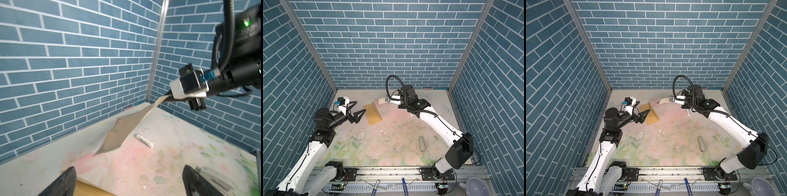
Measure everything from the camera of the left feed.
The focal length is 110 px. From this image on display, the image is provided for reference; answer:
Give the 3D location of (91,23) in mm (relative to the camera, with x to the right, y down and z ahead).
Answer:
(-169, -294, 491)

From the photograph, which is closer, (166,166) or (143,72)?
(166,166)

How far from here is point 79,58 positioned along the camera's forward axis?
498mm

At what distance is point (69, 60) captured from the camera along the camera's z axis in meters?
0.470

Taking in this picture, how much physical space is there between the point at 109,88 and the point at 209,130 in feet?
2.347

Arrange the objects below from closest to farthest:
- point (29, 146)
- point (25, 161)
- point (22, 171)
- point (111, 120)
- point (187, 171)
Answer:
point (187, 171) < point (22, 171) < point (25, 161) < point (29, 146) < point (111, 120)

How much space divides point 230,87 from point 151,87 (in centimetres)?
73.5

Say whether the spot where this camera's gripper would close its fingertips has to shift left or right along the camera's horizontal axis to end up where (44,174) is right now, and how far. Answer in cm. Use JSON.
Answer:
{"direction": "left", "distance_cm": 30.6}

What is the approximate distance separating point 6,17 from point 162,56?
31.52 inches

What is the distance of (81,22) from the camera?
0.464m

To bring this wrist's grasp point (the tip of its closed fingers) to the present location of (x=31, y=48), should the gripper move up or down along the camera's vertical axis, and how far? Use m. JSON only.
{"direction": "up", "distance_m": 0.214}

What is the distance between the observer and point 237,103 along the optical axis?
0.614 metres

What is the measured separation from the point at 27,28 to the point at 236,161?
3.234ft

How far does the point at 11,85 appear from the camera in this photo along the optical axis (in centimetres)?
36.8

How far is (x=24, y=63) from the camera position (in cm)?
37.7

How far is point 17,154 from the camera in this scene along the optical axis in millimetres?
436

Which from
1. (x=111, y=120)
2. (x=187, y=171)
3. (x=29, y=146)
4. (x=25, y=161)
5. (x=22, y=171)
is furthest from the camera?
(x=111, y=120)

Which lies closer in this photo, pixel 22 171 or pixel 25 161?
pixel 22 171

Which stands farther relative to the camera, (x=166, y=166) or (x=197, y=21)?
(x=197, y=21)

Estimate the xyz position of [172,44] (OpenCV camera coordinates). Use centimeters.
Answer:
(28.7, -33.9, 79.3)

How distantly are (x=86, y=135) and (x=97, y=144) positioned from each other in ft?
0.276

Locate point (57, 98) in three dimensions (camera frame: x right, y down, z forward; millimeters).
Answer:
(-325, 6, 485)

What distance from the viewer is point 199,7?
65.8 centimetres

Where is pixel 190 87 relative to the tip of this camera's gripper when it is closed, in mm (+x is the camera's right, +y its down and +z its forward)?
(103, -73, 97)

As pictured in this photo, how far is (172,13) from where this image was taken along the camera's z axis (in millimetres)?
757

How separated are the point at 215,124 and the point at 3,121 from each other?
41.58 inches

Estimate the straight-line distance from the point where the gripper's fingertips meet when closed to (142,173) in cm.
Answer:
39.2
